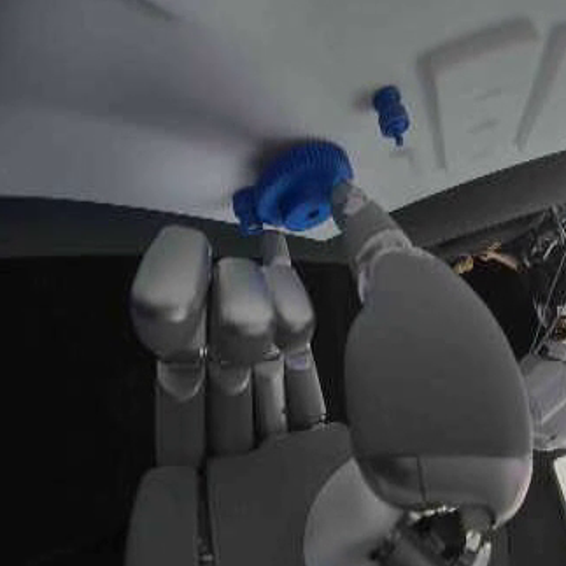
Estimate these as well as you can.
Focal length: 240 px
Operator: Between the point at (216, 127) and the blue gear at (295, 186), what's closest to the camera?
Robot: The point at (216, 127).
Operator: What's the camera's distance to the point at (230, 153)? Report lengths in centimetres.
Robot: Approximately 11.3 centimetres.
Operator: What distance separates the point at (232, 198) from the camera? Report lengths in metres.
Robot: Approximately 0.157 metres.
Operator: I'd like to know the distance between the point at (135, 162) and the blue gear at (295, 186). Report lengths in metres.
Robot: Approximately 0.083 metres.
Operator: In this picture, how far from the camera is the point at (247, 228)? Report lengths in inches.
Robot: Approximately 6.0 inches.
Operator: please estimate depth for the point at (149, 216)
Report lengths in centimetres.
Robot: Approximately 15.6 centimetres.
